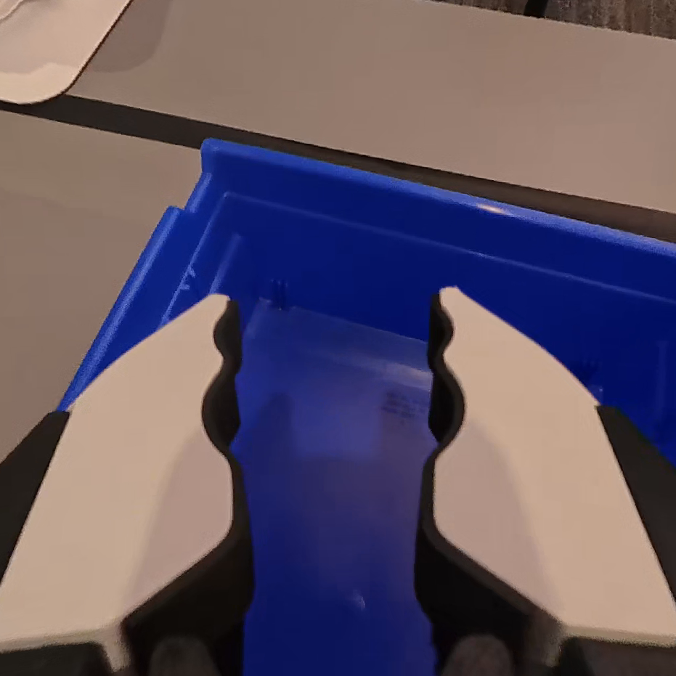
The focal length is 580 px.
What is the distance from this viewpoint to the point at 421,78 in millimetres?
392

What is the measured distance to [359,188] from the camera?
0.752ft

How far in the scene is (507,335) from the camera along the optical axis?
4.41 inches

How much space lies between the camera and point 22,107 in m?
0.384

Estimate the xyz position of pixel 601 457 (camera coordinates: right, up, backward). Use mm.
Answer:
(38, -17, -84)

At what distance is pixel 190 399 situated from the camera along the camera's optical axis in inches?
3.78

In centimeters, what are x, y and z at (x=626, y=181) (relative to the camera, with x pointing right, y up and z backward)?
(17.4, 9.5, -35.2)

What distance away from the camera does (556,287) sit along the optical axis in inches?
9.49

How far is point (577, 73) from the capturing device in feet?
1.290

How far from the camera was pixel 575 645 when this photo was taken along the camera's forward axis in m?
0.062

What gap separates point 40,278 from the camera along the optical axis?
1.068ft

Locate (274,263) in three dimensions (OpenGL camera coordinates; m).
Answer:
(-0.031, 0.037, -0.285)
